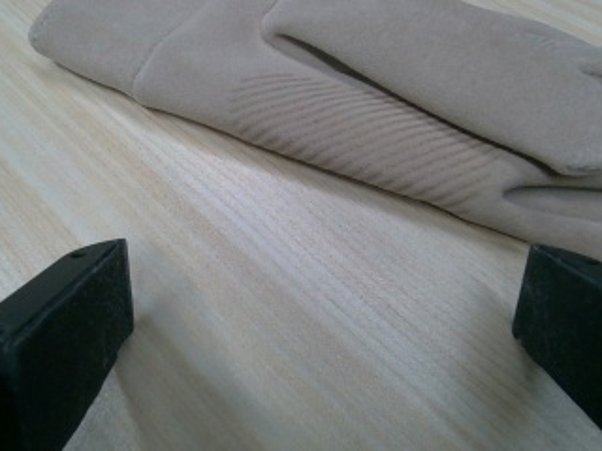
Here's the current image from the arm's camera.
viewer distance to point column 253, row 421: 3.5 inches.
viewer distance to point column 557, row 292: 2.9 inches.
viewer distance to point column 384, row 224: 4.5 inches.
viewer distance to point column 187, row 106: 4.8 inches.
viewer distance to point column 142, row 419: 3.5 inches.
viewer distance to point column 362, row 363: 3.8 inches.
